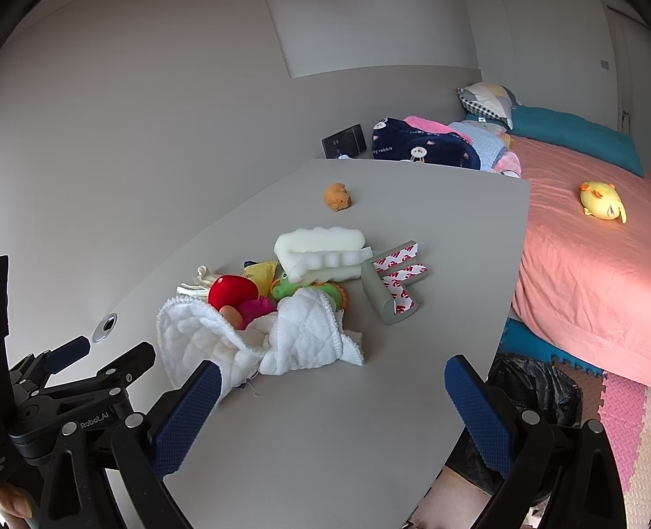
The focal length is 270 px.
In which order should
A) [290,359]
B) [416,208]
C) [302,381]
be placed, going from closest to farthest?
[290,359] → [302,381] → [416,208]

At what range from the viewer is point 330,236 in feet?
0.821

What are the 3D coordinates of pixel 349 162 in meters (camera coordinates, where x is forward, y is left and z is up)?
(0.564, -0.052, 0.223)

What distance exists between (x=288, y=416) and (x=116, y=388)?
122 mm

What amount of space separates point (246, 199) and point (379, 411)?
1.604 ft

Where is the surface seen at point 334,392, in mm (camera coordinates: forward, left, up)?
(183, -6, -93)

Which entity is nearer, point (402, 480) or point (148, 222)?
point (402, 480)

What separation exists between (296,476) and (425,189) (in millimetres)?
397

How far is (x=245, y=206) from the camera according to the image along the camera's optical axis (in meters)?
0.517

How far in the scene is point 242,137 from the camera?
0.493 metres

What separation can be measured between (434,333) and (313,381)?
0.337 ft

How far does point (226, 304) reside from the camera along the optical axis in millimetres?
223

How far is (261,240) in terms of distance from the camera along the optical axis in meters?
0.386

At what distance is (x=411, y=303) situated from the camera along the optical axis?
0.212m

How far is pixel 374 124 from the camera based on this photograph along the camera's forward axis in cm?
79.9

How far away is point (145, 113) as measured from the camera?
1.085 feet

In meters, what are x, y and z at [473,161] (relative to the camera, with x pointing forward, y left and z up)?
(0.578, -0.368, 0.266)

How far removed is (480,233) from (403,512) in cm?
28.8

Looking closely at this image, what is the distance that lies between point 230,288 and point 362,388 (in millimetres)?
135

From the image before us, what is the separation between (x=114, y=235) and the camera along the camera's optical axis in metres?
0.352

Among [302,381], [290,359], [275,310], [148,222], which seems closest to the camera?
[290,359]

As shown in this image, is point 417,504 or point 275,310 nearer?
point 417,504

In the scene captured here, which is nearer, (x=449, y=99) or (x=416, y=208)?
(x=416, y=208)
